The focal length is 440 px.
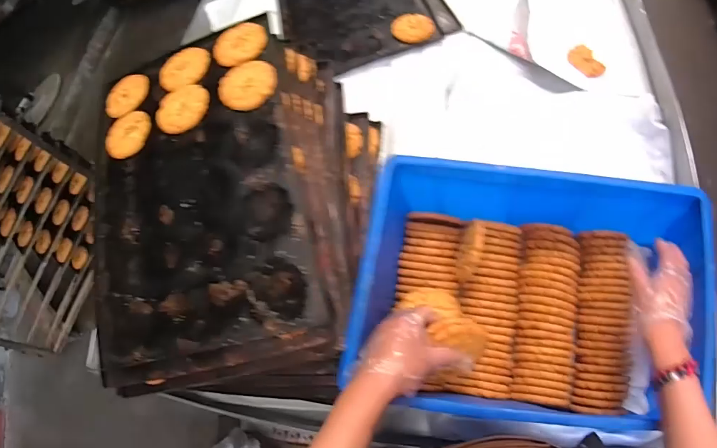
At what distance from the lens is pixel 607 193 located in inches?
23.48

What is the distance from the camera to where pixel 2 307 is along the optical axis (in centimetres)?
120.7

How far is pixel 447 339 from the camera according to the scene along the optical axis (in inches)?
20.48

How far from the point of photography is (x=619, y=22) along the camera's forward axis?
898mm

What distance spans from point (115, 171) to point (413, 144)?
0.58 meters

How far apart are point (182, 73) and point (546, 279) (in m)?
0.75

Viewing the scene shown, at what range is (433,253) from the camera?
72.0 centimetres

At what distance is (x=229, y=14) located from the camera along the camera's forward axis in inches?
43.88

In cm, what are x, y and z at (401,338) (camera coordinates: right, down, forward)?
(4.9, 13.1, 49.0)

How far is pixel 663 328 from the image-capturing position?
1.389 ft

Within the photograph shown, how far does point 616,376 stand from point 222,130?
764mm

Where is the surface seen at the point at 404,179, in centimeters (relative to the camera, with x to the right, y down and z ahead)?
(7.5, -7.2, 71.2)

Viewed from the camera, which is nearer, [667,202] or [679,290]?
[679,290]

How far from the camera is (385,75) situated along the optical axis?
0.97 m

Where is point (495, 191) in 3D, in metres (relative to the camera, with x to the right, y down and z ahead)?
(0.218, -0.052, 0.675)

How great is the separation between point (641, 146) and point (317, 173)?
26.31 inches

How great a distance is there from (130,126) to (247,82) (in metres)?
0.25

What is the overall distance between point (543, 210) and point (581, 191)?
90 millimetres

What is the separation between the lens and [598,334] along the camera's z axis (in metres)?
0.60
